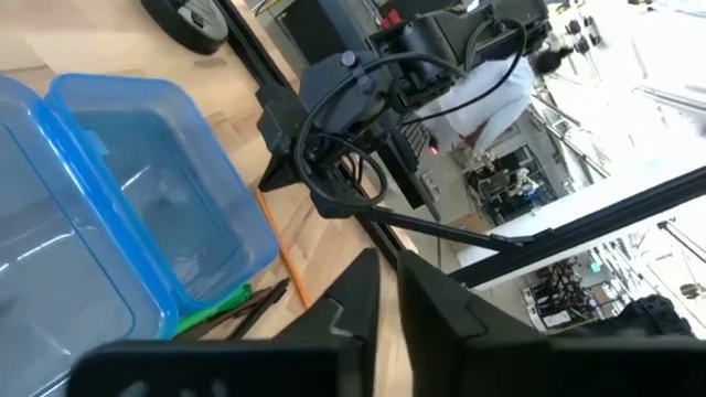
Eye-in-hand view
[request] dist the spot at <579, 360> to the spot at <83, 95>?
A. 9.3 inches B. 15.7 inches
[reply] B. 15.7 inches
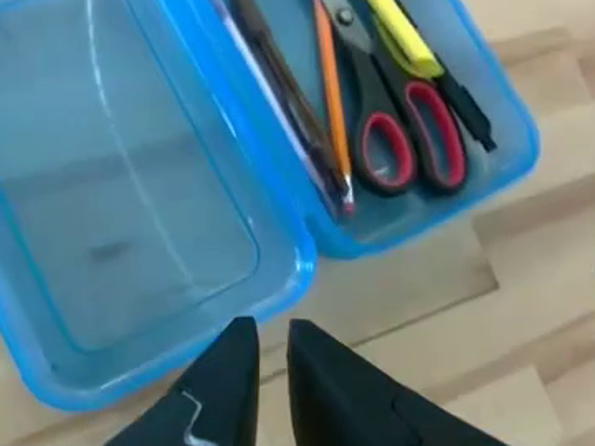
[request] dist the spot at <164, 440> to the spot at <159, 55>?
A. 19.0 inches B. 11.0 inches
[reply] B. 11.0 inches
